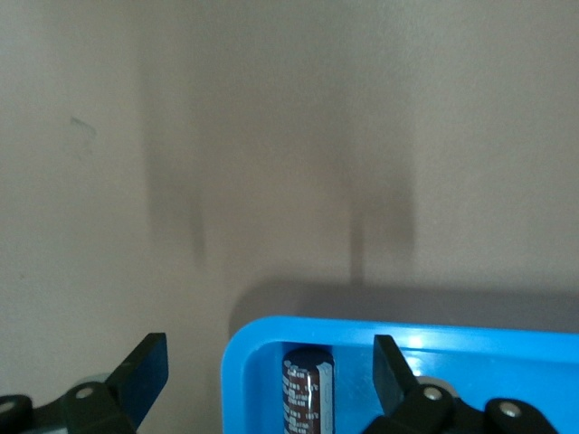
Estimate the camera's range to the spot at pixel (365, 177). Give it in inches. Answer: 7.7
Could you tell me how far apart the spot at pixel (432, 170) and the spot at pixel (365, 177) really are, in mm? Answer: 36
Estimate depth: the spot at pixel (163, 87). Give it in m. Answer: 0.211
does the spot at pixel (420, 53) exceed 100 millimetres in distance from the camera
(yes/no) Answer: yes
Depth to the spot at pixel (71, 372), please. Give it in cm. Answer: 25.2
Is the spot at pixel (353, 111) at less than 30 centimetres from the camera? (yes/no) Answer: yes
